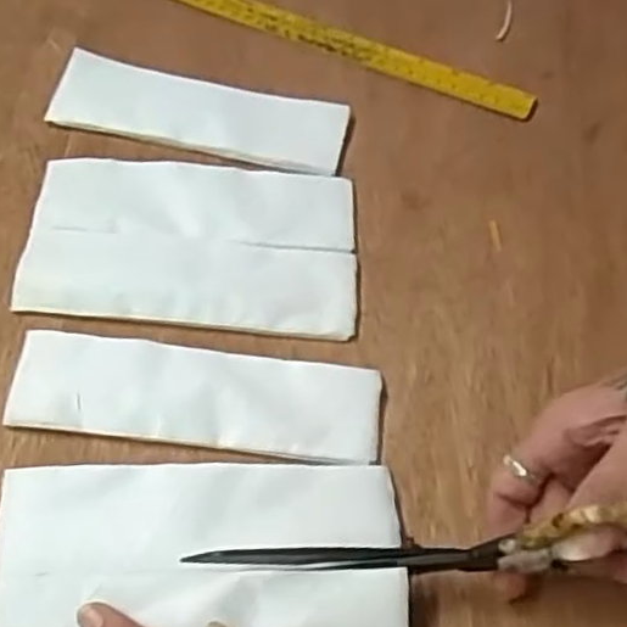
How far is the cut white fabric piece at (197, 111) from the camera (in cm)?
52.9
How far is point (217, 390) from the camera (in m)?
0.423
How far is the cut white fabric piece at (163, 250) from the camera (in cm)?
47.7
